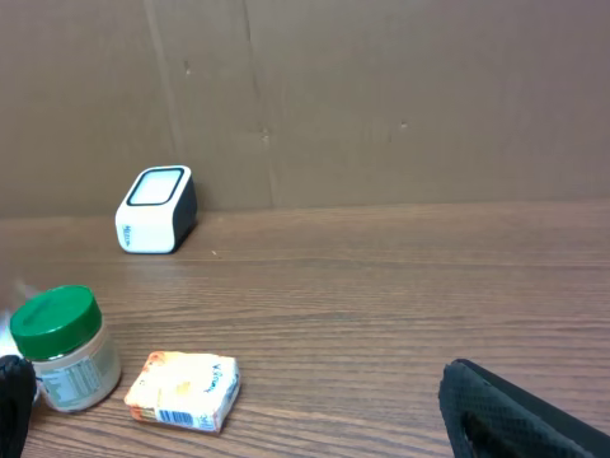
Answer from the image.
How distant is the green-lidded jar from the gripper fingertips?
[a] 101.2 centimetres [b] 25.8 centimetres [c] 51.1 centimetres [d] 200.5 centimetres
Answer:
b
